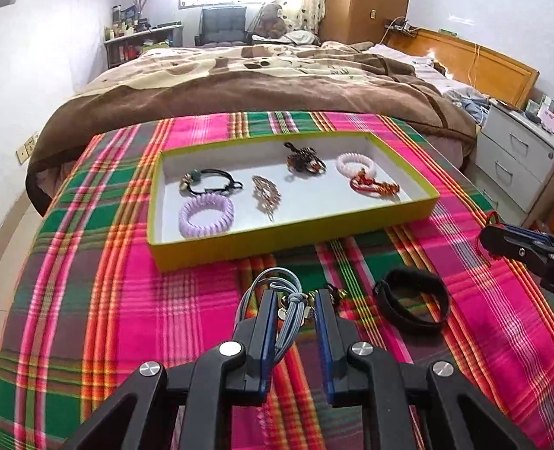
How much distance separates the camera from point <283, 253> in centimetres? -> 22.0 centimeters
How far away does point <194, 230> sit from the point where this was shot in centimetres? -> 22.4 centimeters
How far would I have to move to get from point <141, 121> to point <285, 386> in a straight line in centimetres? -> 72.2 centimeters
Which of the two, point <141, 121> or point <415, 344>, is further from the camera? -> point <141, 121>
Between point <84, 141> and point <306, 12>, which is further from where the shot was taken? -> point <306, 12>
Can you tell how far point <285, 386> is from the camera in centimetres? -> 14.2 centimeters
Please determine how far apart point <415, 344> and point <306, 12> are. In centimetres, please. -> 302.4 centimeters
